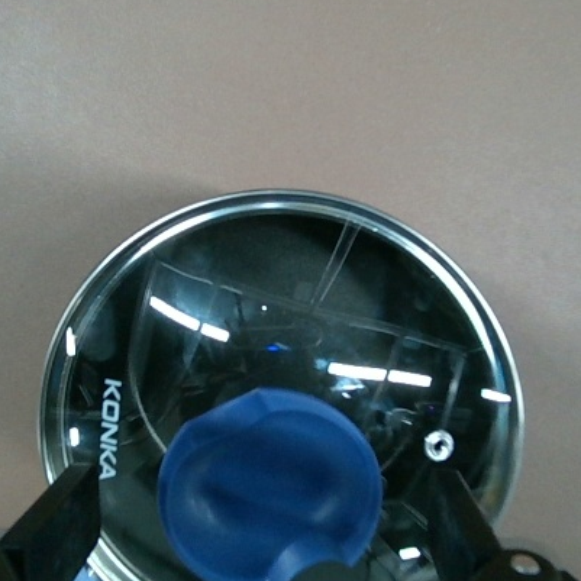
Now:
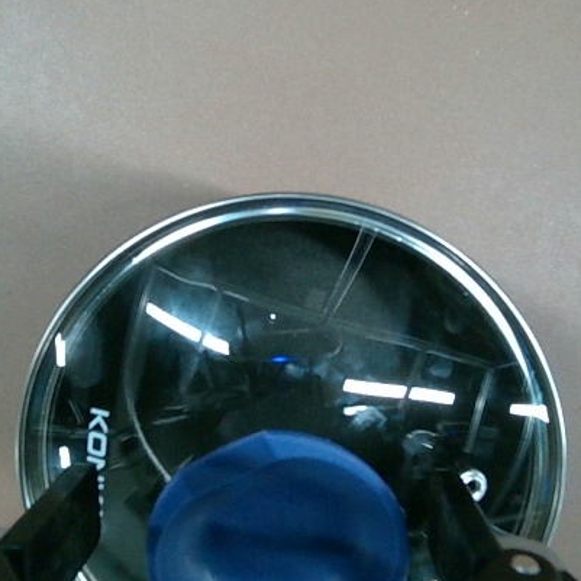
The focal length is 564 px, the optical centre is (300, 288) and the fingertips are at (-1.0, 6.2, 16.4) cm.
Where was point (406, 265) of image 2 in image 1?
[384, 255]
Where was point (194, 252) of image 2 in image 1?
[195, 243]
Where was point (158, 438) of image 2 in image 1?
[161, 418]
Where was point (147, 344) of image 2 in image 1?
[151, 331]
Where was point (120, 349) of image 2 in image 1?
[128, 337]
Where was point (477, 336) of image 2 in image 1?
[451, 323]
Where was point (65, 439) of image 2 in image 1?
[76, 420]
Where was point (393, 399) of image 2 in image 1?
[374, 381]
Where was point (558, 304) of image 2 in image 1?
[525, 293]
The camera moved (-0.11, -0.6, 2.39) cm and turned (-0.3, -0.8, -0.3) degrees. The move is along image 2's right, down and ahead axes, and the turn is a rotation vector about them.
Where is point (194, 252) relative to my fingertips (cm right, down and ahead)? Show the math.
In image 1: (195, 243)
Lens distortion: small, but the point shifts too little to triangulate reliably
Estimated depth ≈ 17.9 cm
Right of the camera = (x − centre x) × depth ÷ focal length = (194 − 300) × 17.9 ÷ 564 = -3.4 cm
Down from the camera = (y − centre y) × depth ÷ focal length = (252 − 288) × 17.9 ÷ 564 = -1.1 cm
Offset = (right, down, depth) − fingertips = (-3.4, -1.1, 17.9) − (-1.0, 6.2, 16.4) = (-2.4, -7.3, 1.5) cm
Between the fingers? no
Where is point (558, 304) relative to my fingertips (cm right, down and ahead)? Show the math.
In image 1: (525, 293)
Lens distortion: small
With the camera's turn undone = (525, 293) rotated by (0.3, 0.8, 0.3) degrees = (534, 291)
Disparity in x = 534 − 558 = -24 px
Pixels from centre = 534 − 300 = 234 px
Depth = (focal length × move right − pixels from centre × move ahead) ÷ disparity = (564 × (-0.11) − 234 × 2.39) ÷ (-24) = (-62.04 − 559.26) ÷ (-24) = -621.3 ÷ (-24) = 25.9 cm
Right of the camera ≈ 12.0 cm
Down from the camera ≈ 0.7 cm
Offset = (right, down, depth) − fingertips = (12.0, 0.7, 25.9) − (-1.0, 6.2, 16.4) = (13.0, -5.5, 9.5) cm
Between the fingers? no
